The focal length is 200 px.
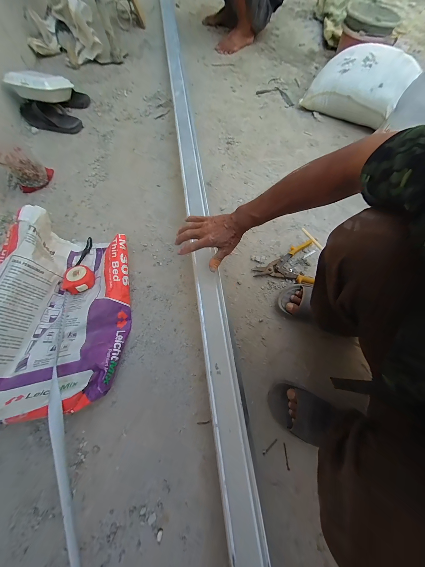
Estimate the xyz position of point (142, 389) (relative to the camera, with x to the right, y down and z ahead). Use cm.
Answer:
(-17.9, 27.2, 50.1)

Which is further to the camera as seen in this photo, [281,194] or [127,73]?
[127,73]

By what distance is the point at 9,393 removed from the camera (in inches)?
16.65

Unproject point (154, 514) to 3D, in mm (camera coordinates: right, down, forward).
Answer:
(-126, 501, 425)

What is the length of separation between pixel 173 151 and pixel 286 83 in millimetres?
783

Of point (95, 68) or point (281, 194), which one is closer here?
point (281, 194)

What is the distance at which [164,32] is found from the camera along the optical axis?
3.530ft

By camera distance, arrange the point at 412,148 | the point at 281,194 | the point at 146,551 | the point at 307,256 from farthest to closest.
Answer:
the point at 307,256 > the point at 146,551 > the point at 281,194 > the point at 412,148

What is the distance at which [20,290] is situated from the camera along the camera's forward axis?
1.558 feet

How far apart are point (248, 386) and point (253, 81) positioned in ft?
4.79

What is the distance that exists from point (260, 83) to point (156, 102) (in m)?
0.56

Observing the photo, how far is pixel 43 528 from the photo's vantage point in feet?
1.30

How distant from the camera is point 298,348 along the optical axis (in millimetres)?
561

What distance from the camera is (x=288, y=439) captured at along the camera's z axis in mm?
490

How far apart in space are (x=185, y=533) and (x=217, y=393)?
0.968ft

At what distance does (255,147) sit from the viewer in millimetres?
858

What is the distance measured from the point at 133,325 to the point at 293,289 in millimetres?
486

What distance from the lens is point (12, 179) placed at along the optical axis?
71.4 centimetres

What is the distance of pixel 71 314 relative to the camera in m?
0.52

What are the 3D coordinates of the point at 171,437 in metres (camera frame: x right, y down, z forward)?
(-0.098, 0.371, 0.473)

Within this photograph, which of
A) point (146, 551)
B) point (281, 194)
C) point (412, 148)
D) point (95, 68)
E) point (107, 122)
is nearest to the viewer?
point (412, 148)

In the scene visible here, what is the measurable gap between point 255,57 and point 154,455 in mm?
1854

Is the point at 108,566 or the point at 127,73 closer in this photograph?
the point at 108,566
